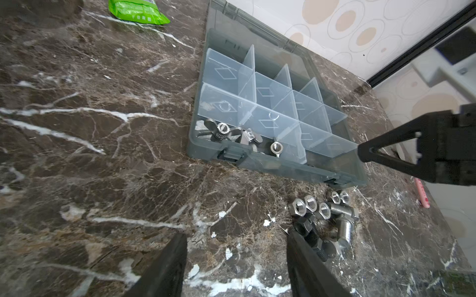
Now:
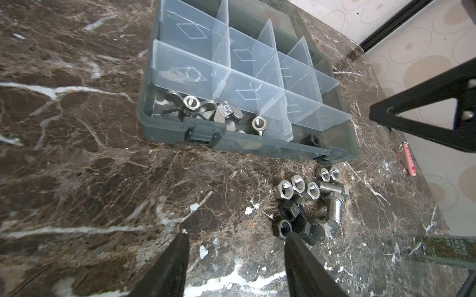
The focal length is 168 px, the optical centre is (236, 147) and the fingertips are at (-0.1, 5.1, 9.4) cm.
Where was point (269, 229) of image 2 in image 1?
[284, 242]
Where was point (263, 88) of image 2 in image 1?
[280, 118]
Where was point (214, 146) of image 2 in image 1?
[239, 164]
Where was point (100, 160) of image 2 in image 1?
[154, 169]
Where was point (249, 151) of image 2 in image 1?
[268, 170]
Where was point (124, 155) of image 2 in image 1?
[171, 166]
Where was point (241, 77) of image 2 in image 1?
[264, 110]
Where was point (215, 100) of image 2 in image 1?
[241, 127]
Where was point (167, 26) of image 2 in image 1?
[207, 70]
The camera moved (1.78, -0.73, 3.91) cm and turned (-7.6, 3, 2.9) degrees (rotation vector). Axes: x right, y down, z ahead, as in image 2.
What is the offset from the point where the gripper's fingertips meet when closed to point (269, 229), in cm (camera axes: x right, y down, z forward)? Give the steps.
In image 1: (284, 242)
Lens distortion: small
Corrected for the turn = (284, 242) rotated by (7.6, -3, -2.9) degrees = (276, 211)
Parallax in y = 211 - 229 = -18 px
Pixels from centre = 211 - 147 = 64 px
Depth = (focal length · move down - pixels from centre · move ahead) / parallax = (168 · (-0.73) - 64 · 3.91) / (-18) = (-122.64 - 250.24) / (-18) = -372.88 / (-18) = 20.7 cm
Right of the camera ≈ 4.1 cm
Down from the camera ≈ 9.5 cm
Offset = (right, down, depth) - fingertips = (4.1, 9.5, 20.7) - (-0.1, 5.1, 9.4) = (4.2, 4.4, 11.3) cm
Between the fingers? no
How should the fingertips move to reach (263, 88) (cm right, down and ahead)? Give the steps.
In image 1: (280, 118)
Lens distortion: small
Corrected for the turn = (280, 118) rotated by (7.6, -3, -2.9) degrees = (270, 93)
Parallax in x = 270 - 263 = 7 px, too small to triangulate
Estimated depth ≈ 19.8 cm
Right of the camera ≈ 3.2 cm
Down from the camera ≈ -6.6 cm
Offset = (right, down, depth) - fingertips = (3.2, -6.6, 19.8) - (-0.1, 5.1, 9.4) = (3.3, -11.7, 10.4) cm
Between the fingers? no
